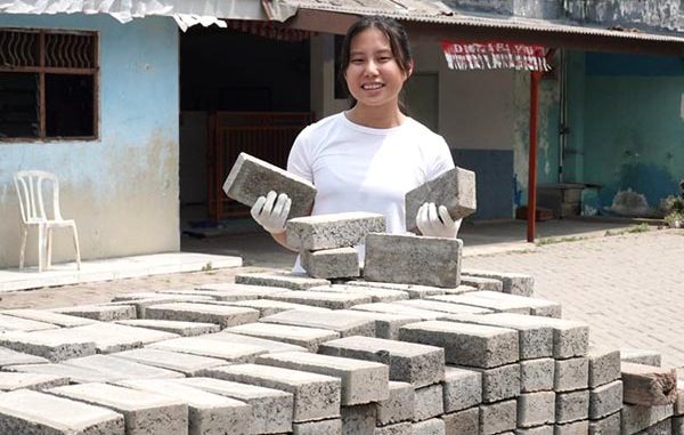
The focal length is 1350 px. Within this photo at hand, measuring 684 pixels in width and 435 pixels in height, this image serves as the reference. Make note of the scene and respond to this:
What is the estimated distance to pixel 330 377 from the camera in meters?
4.29

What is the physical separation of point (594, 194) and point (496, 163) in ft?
8.83

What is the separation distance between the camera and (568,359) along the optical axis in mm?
5242

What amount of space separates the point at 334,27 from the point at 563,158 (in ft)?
29.7

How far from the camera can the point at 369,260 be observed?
18.9 feet

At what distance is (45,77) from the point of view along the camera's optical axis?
537 inches

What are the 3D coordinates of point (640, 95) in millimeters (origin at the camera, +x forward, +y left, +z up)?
(22562, -4969, 2033)

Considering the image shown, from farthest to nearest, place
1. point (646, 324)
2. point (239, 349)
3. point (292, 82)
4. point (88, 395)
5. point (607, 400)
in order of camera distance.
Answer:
point (292, 82) → point (646, 324) → point (607, 400) → point (239, 349) → point (88, 395)

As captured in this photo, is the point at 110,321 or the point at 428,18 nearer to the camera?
the point at 110,321

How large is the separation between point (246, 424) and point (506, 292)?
240 centimetres

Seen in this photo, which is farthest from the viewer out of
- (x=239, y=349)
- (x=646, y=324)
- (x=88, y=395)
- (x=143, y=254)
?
(x=143, y=254)

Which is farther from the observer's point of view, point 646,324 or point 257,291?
point 646,324

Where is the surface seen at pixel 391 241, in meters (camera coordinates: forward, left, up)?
(5.62, -0.21, -0.10)

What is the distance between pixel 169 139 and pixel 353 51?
952 cm

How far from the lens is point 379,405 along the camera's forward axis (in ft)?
14.7

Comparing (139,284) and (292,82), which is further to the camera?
(292,82)

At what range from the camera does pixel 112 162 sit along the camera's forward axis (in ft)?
46.9

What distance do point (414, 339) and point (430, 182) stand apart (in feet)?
2.63

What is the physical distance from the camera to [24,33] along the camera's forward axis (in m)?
13.4

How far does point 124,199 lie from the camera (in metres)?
14.4

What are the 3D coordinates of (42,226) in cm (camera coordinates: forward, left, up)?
(1320, 292, -9)

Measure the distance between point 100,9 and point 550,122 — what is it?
10.6 metres

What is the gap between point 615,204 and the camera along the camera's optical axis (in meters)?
22.7
